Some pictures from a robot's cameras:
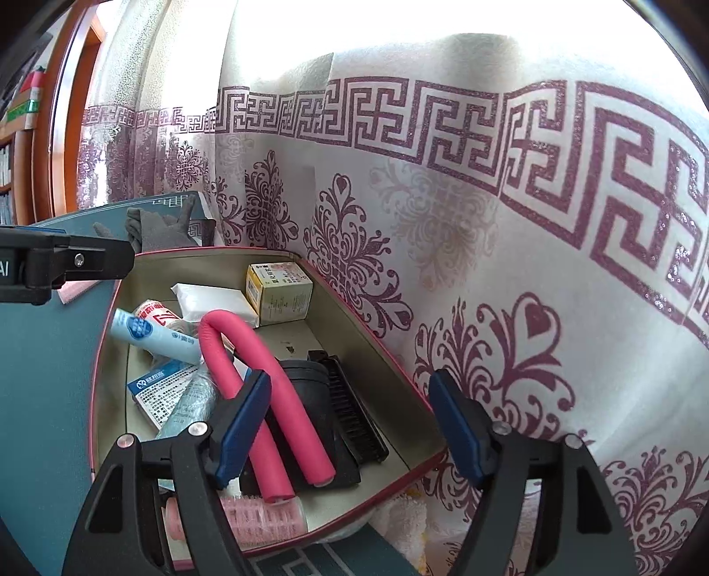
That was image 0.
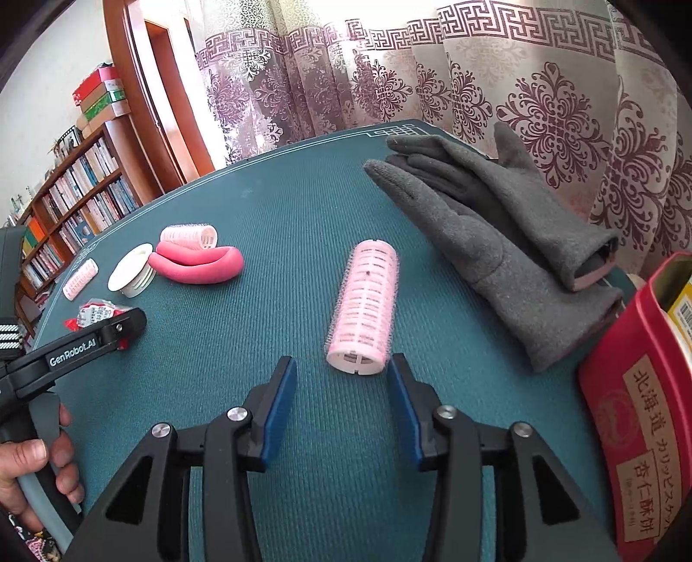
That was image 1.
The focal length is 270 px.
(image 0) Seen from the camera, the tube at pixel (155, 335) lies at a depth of 14 cm.
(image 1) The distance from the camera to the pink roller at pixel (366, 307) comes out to 12 cm.
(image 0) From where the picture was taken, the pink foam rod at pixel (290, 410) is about 12 cm away.
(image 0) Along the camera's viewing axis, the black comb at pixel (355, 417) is 17 cm out.
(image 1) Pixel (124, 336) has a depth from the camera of 15 cm.
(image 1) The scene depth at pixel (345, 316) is 12 cm.
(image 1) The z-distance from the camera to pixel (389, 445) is 10 cm.
